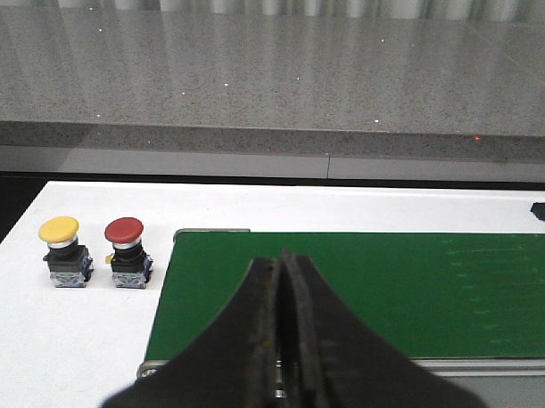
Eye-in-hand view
(1) From where the camera stands, is the point at column 433, row 106 or the point at column 507, row 358 closer?
Solution: point at column 507, row 358
(2) How far off is the point at column 445, row 226 from whoever took this picture in m?
Solution: 0.585
(3) Which is nearer in depth, the point at column 287, row 220 or the point at column 498, row 6?
Solution: point at column 287, row 220
(4) What is the distance between the camera and the point at column 442, row 72 in m?
Solution: 0.782
